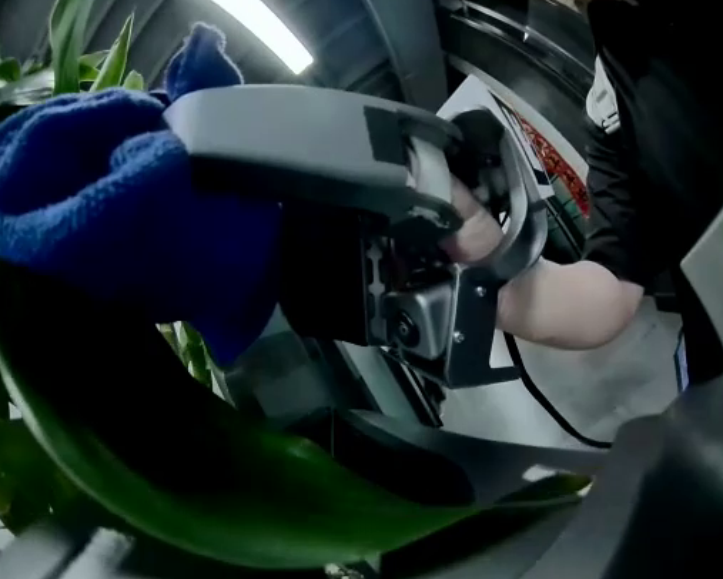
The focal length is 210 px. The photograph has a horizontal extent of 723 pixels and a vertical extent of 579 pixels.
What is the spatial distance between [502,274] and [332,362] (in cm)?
119.0

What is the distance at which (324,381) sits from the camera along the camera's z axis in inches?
41.48

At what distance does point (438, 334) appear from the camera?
10.1 cm

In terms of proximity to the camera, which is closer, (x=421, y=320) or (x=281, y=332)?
(x=421, y=320)

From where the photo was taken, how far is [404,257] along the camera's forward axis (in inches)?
5.02

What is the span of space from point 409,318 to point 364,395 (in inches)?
46.82

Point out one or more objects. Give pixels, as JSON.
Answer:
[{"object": "long leaf", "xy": [231, 502]}]

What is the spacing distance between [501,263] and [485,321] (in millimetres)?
33

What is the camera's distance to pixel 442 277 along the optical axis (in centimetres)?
11.1

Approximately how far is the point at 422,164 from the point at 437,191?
0.043ft

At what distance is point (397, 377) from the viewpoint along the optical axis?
1.855 metres

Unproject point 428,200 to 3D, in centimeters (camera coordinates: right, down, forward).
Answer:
(2.9, -3.7, 8.7)

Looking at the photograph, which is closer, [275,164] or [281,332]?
[275,164]

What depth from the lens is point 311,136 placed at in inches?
2.32

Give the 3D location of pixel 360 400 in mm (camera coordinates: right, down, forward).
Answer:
(4, 631, 1140)

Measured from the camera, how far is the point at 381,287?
131 millimetres

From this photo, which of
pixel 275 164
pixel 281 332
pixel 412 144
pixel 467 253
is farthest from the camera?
pixel 281 332

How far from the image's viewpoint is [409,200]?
8.5 cm
